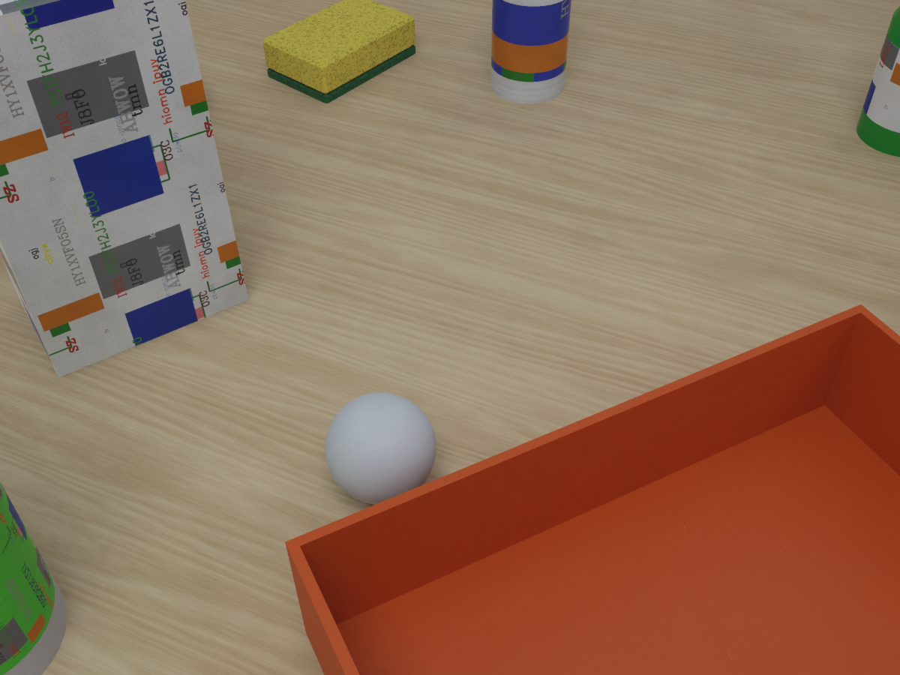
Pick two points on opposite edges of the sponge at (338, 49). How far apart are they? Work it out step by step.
Actual span ≈ 9.6 cm
Edge pixels: (277, 80), (409, 15)
Apparent span = √((409 − 277)² + (80 − 15)²) = 147 px
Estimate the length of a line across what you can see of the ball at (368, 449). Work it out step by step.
Actual span ≈ 4.2 cm
Edge pixels: (327, 467), (431, 424)
Apparent span = √((431 − 327)² + (467 − 424)²) = 113 px
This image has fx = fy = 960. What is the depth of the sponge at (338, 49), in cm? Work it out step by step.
Depth = focal length × actual span ÷ apparent span = 960 × 9.6 ÷ 147 = 62.7 cm
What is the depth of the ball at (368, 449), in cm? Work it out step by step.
Depth = focal length × actual span ÷ apparent span = 960 × 4.2 ÷ 113 = 35.7 cm
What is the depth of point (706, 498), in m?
0.377
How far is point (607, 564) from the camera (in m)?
0.356
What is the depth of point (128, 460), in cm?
39.8
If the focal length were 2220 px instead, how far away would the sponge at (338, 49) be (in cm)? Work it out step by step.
Depth = focal length × actual span ÷ apparent span = 2220 × 9.6 ÷ 147 = 145.0 cm
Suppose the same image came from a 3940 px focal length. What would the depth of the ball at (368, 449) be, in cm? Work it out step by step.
Depth = focal length × actual span ÷ apparent span = 3940 × 4.2 ÷ 113 = 146.4 cm
